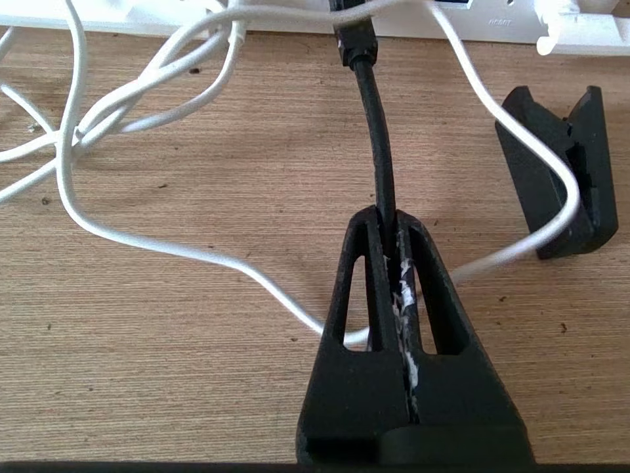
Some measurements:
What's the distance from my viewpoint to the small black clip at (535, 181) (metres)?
0.146 metres
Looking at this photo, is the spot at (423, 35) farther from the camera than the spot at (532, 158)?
yes
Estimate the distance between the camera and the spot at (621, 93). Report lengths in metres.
0.180 metres
